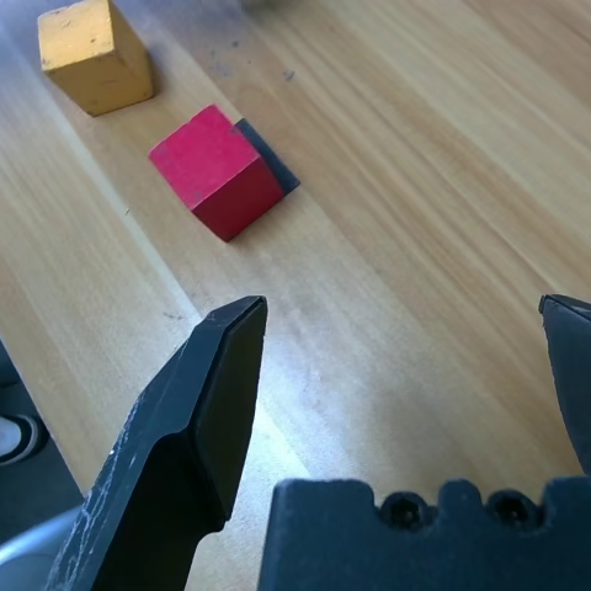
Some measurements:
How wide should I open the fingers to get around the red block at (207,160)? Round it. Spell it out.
five centimetres
